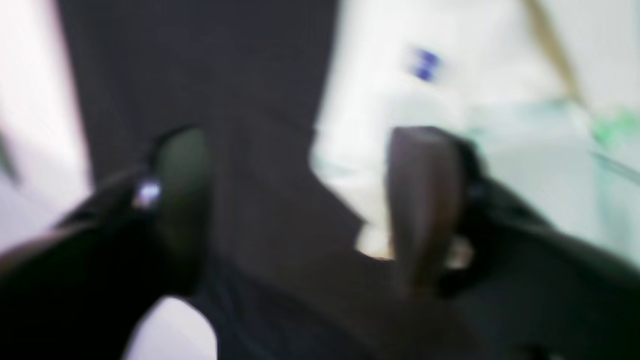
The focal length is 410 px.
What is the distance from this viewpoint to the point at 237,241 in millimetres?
345

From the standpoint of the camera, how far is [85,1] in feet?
1.024

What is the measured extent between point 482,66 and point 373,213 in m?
0.106

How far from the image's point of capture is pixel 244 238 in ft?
1.105

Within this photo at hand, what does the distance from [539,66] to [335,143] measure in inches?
4.21

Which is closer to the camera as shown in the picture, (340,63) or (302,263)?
(340,63)

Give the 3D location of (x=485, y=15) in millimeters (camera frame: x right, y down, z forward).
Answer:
(60, -60, 148)

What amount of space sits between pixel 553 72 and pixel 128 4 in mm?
273

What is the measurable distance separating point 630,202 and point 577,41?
0.064 m

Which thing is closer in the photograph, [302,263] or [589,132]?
[589,132]

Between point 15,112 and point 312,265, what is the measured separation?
1.672ft

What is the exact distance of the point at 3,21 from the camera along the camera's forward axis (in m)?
0.429

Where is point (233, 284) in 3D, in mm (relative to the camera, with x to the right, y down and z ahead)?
(-83, 99, 387)

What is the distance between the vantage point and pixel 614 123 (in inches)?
5.60

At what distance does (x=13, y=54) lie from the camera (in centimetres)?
45.3

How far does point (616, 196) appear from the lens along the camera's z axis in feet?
0.508

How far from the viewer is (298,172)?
0.859 ft

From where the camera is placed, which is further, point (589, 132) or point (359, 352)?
point (359, 352)

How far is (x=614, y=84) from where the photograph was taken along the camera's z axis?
0.448ft

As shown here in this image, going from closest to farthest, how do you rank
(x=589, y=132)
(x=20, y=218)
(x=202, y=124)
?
(x=589, y=132) < (x=202, y=124) < (x=20, y=218)

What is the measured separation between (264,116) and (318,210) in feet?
0.232

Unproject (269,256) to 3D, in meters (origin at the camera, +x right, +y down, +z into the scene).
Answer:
(-0.041, 0.061, 0.327)

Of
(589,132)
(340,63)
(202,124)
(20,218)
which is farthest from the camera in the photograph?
(20,218)
